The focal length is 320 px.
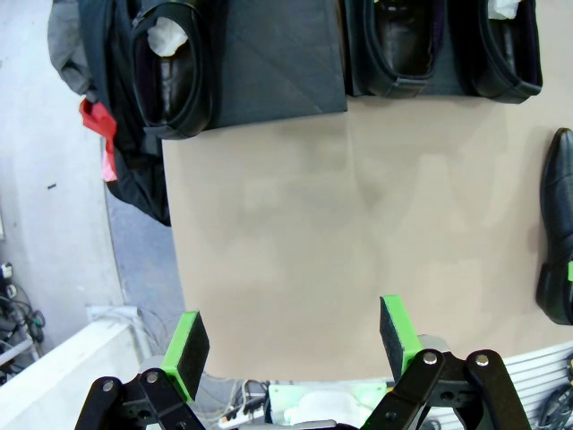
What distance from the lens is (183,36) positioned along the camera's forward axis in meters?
0.267

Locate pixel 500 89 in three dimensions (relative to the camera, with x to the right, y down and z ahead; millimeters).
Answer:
(195, -121, 239)

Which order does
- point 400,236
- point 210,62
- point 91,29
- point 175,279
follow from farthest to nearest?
point 175,279 → point 91,29 → point 400,236 → point 210,62

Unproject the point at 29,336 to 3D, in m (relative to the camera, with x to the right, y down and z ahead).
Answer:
(-1.949, 0.865, 1.752)

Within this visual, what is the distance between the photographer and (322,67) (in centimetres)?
31.3

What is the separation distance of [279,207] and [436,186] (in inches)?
8.06

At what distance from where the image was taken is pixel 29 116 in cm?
145.4

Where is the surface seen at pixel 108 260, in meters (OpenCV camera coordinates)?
(-0.935, 0.205, 1.495)

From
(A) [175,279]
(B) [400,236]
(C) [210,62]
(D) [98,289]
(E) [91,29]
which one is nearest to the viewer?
(C) [210,62]

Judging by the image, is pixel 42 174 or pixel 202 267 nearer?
pixel 202 267

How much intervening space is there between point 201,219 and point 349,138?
224 millimetres

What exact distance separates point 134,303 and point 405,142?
1.557m

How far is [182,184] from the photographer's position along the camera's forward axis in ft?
1.412

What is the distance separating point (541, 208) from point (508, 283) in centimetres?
12.0

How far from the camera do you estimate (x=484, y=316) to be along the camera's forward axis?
406 mm

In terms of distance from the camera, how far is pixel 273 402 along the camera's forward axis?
2.020 ft

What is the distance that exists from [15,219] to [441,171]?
2325 mm

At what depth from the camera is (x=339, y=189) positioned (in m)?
0.405

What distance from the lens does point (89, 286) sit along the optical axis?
1.550 m

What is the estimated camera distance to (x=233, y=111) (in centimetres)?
34.3

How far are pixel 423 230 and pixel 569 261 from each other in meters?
0.213

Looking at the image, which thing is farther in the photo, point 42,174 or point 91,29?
point 42,174
